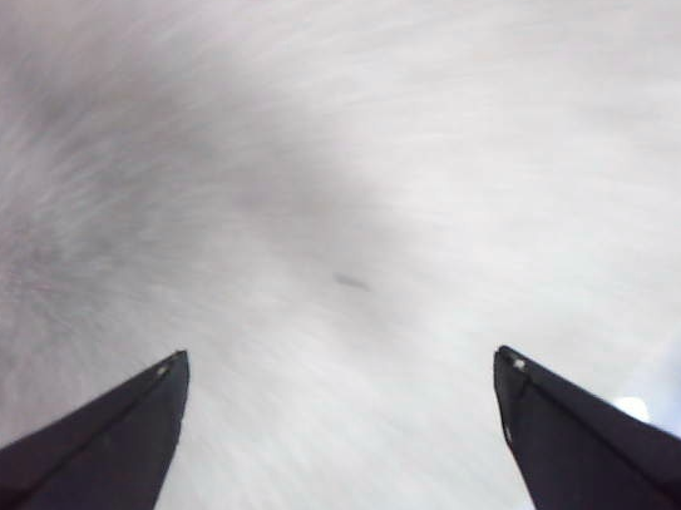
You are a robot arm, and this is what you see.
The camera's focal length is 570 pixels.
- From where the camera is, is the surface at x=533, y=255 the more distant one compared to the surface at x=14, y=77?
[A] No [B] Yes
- [B]
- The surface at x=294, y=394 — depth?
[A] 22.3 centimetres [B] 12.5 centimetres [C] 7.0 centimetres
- [A]
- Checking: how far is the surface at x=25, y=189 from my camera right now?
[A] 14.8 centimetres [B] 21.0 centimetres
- [B]
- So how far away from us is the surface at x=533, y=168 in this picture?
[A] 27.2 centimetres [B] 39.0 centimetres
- [A]
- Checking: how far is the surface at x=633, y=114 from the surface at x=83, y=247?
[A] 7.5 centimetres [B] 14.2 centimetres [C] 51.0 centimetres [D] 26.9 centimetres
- [D]
